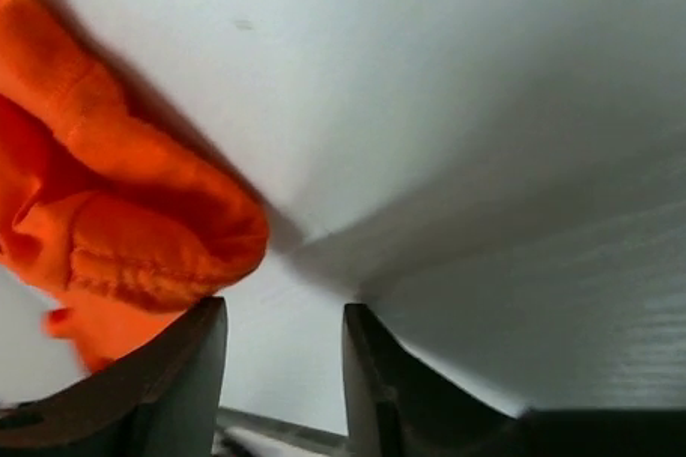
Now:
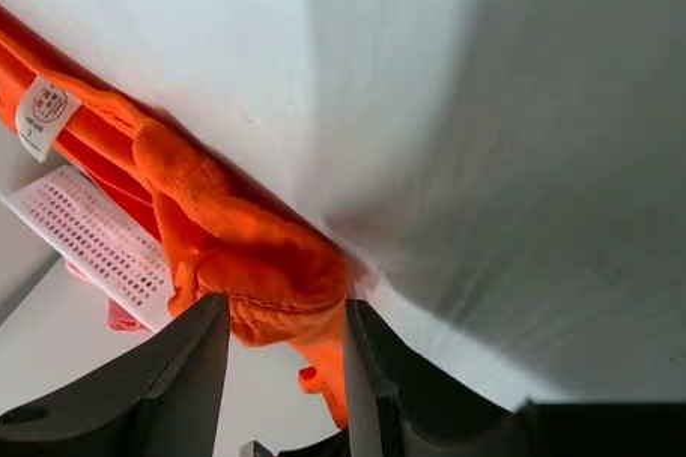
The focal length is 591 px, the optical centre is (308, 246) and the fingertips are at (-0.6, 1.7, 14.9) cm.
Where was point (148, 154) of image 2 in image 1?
[16, 41]
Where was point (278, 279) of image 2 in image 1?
[188, 239]
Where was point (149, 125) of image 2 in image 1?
out of view
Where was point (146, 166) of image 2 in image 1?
[10, 58]
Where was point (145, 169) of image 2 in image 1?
[5, 61]
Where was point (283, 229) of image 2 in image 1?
[200, 170]
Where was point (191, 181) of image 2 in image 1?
[83, 88]
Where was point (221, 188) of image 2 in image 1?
[121, 105]
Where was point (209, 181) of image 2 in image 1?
[108, 92]
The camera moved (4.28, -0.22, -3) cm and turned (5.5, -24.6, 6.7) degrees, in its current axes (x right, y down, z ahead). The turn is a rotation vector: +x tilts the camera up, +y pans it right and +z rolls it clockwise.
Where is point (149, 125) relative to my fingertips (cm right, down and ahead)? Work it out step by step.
Same point in image 1: out of view, so can't triangulate
Depth ≈ 17.5 cm
Right of the camera = (x − centre x) × depth ÷ focal length = (149 − 308) × 17.5 ÷ 591 = -4.7 cm
Down from the camera = (y − centre y) × depth ÷ focal length = (125 − 246) × 17.5 ÷ 591 = -3.6 cm
From the fingertips = (right, down, depth) − fingertips = (-4.7, -3.6, 17.5) − (-0.6, 1.7, 14.9) = (-4.1, -5.3, 2.6) cm
Between the fingers? no
